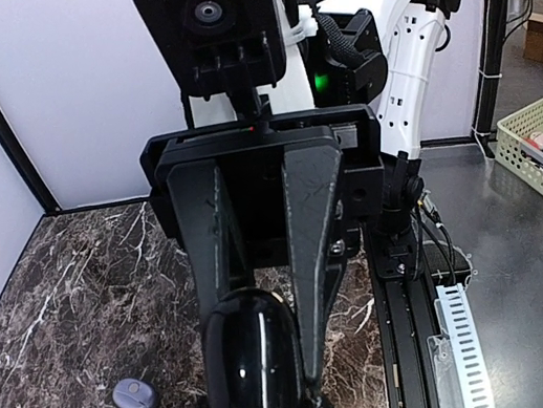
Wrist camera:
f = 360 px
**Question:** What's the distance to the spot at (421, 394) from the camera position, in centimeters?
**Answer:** about 35.2 centimeters

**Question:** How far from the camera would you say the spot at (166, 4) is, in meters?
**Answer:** about 0.079 meters

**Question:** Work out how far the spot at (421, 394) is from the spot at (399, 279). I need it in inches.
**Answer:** about 6.5 inches

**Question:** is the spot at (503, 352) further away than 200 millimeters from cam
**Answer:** yes

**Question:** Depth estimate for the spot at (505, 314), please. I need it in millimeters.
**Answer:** about 393 millimeters

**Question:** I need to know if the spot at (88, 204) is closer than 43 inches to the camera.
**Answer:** yes

